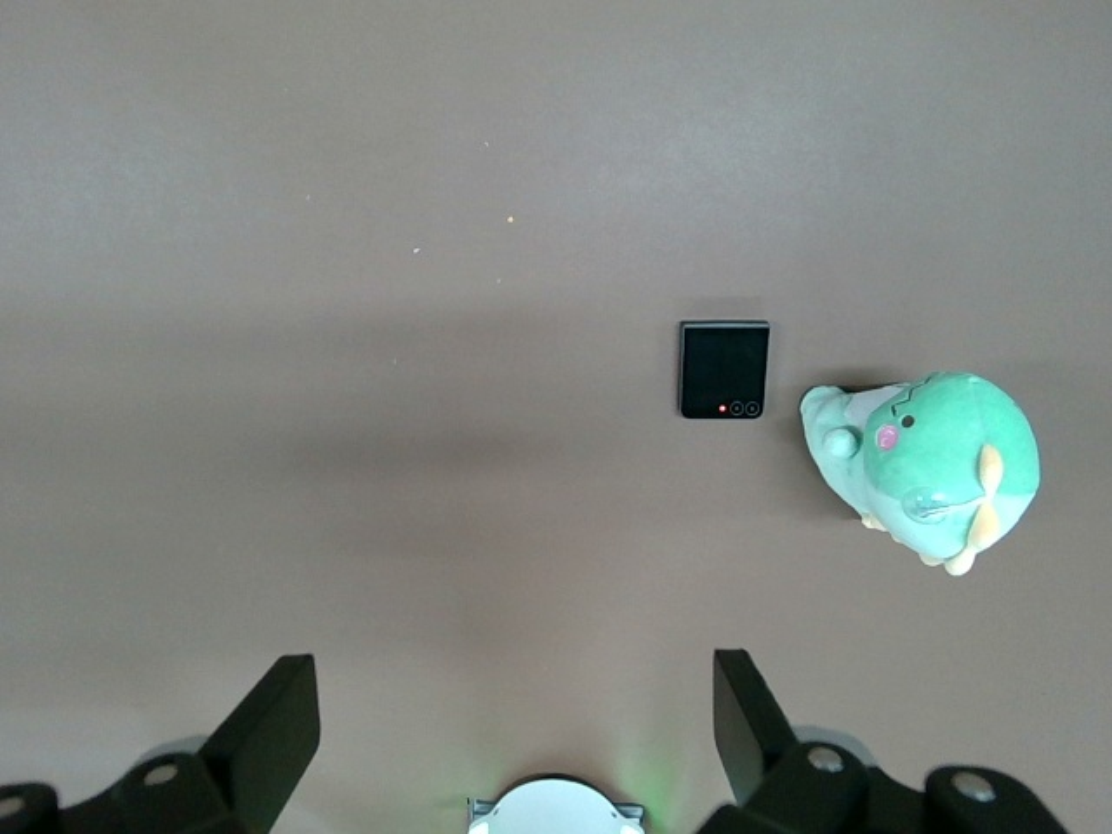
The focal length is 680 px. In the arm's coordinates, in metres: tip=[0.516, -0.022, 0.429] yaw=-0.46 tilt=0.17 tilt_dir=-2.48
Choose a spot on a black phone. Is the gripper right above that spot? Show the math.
Black phone: at (723, 355)
Going straight down, the gripper lands at: (578, 356)
Gap right in the image ≈ 0.123 m
Gap up in the image ≈ 0.002 m
Image right, in the arm's axes = (cos(yaw), sin(yaw)) = (cos(-0.46), sin(-0.46)) = (0.896, -0.444)
Image up, in the arm's axes = (-sin(yaw), cos(yaw)) = (0.444, 0.896)
Move = gap right · image right + gap up · image up = 0.123 · (0.896, -0.444) + 0.002 · (0.444, 0.896) = (0.111, -0.053) m
Goal = tip + move = (0.516, -0.022) + (0.111, -0.053) = (0.627, -0.075) m
Distance to move = √(0.111² + (-0.053)²) = 0.123 m
Lined up (within 0.02 m)? 0.123 ≥ 0.02, so no
